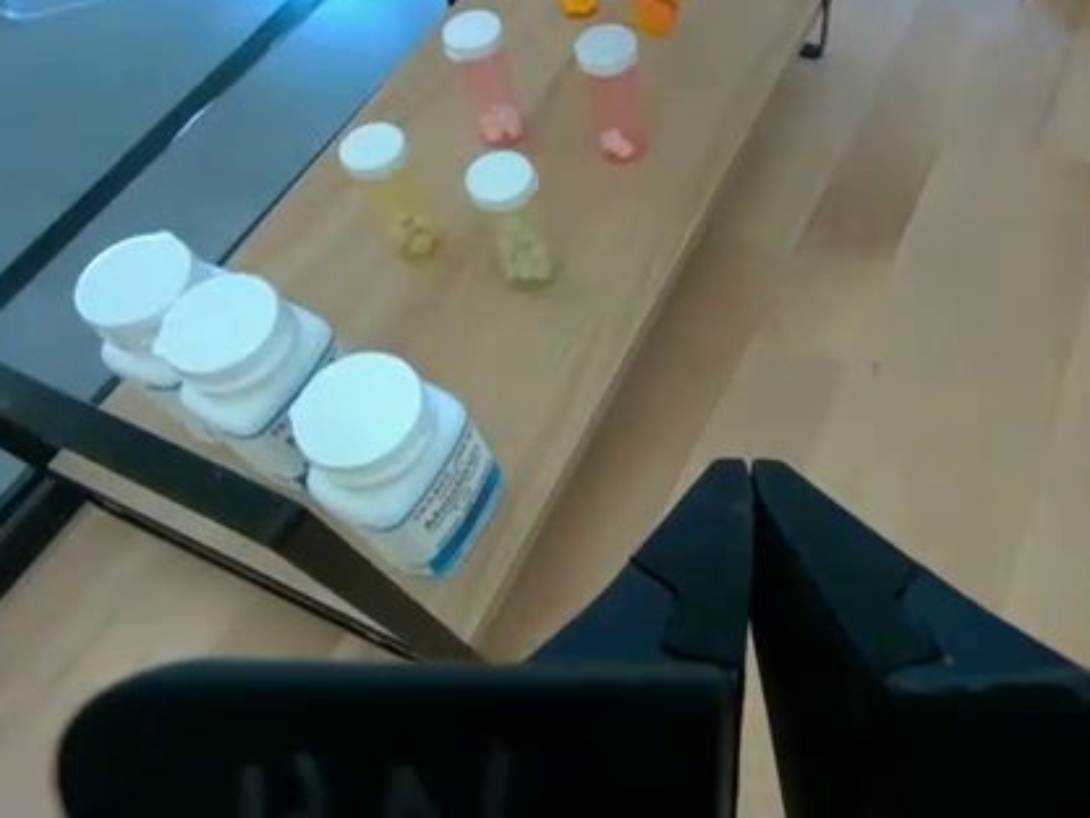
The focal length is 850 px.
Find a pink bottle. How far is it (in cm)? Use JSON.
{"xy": [607, 48], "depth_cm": 38.3}
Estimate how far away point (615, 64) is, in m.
0.379
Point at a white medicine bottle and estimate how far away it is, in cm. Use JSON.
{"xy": [406, 474], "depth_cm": 24.4}
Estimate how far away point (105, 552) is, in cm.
36.3
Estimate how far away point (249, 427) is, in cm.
26.2
